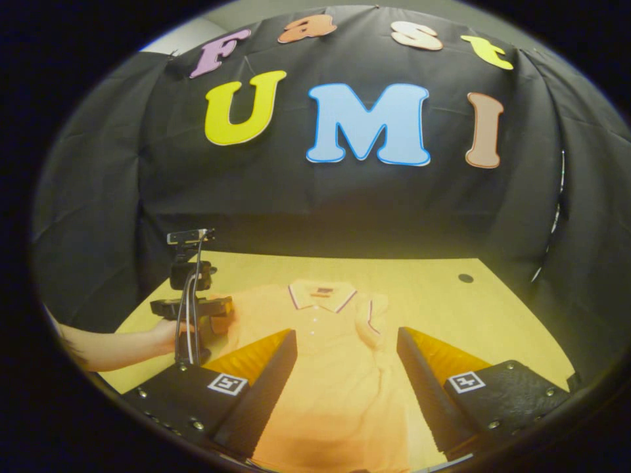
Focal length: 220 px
Estimate the real-world distance between the point at (327,134) and the point at (382,205).
1) 20.4 inches
2) 36.9 inches
3) 11.3 inches
4) 6.3 inches

3

Quick one: depth of the point at (248,365)?
1) 3.7 inches
2) 2.0 inches

1

The point at (481,201) — depth?
1) 9.5 inches
2) 20.8 inches

2

How much further away from here is the point at (350,155) than the point at (225,376)?
1) 32.9 inches
2) 18.5 inches
3) 10.4 inches

2

